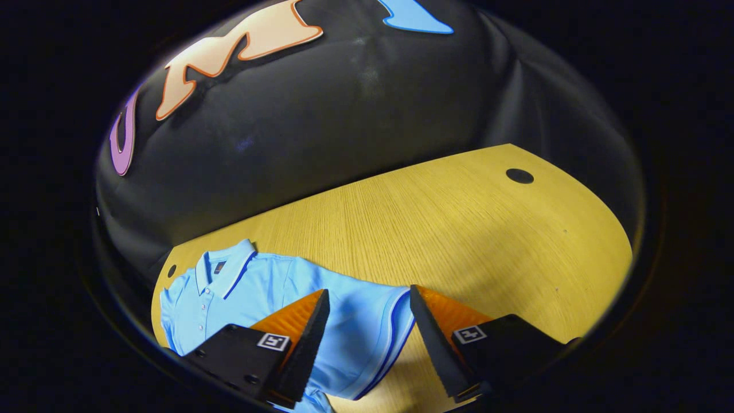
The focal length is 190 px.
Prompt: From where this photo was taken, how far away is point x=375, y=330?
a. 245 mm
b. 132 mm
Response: b

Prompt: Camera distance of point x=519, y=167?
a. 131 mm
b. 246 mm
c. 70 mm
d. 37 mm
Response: b

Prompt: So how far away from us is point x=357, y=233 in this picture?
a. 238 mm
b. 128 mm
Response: a

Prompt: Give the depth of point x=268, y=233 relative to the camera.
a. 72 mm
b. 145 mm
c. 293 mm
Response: c

